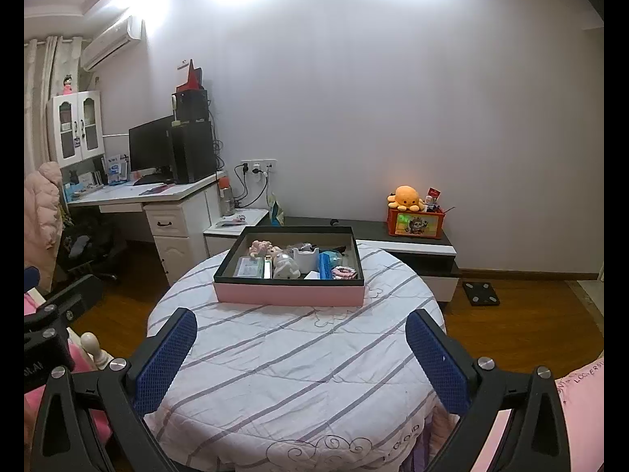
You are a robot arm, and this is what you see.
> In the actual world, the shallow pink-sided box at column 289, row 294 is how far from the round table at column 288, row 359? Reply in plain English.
~13 centimetres
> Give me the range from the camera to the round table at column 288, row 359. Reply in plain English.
Estimated at 34 centimetres.
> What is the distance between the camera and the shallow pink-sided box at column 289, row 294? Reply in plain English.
About 44 centimetres.
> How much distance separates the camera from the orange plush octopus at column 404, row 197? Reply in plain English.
Around 131 centimetres.
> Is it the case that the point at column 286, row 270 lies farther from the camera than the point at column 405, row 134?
No
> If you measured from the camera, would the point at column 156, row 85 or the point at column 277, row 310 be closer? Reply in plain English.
Closer: the point at column 277, row 310
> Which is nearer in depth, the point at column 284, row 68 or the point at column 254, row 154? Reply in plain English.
The point at column 284, row 68, by the look of it.
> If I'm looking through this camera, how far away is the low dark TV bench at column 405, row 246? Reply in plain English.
It's 128 centimetres away.
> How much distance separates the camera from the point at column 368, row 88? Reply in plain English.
It's 127 centimetres away.
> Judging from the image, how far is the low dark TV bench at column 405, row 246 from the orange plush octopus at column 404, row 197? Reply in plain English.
Looks like 27 centimetres.
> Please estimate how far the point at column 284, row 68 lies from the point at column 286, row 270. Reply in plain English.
Straight line: 136 centimetres.
